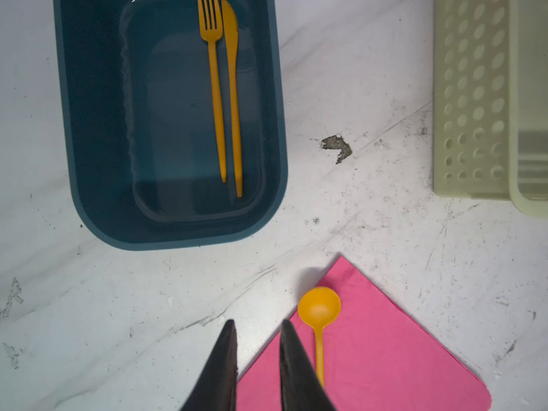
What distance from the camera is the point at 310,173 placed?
0.782ft

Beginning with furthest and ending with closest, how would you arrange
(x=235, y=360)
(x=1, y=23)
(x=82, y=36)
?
1. (x=1, y=23)
2. (x=82, y=36)
3. (x=235, y=360)

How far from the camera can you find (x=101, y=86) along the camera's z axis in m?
0.195

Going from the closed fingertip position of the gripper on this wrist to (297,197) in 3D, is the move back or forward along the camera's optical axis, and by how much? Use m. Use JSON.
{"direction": "forward", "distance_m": 0.144}

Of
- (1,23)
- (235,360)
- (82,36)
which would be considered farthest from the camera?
(1,23)

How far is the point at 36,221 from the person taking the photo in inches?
8.94

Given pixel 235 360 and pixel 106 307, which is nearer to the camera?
pixel 235 360

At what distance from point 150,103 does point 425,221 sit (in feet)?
0.983

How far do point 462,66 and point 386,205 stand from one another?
0.404ft

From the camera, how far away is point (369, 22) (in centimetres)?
23.8

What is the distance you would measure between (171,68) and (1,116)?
0.612 ft

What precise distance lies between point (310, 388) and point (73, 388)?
0.309 m

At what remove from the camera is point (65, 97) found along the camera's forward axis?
16.2 centimetres

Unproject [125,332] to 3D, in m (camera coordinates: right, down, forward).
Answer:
(-0.155, 0.123, 0.233)

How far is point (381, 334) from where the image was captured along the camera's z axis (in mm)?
241

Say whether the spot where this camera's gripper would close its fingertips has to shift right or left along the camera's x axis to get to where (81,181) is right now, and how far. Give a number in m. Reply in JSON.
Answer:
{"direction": "left", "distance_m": 0.141}

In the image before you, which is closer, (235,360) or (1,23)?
(235,360)

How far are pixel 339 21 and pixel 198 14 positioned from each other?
0.143 metres

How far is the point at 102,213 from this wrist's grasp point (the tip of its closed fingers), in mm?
163

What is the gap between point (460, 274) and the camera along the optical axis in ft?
0.810

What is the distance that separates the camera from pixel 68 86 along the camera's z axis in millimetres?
163

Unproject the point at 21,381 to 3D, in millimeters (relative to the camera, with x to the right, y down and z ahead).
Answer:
(-267, 174, 230)

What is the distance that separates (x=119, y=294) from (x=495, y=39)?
0.376m

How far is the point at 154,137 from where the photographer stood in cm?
22.6

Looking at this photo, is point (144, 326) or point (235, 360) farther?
point (144, 326)

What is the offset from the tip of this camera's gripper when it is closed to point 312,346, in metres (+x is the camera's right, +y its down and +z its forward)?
(0.045, 0.083, 0.144)

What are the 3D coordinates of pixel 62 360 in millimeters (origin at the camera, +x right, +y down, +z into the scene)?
(-223, 152, 231)
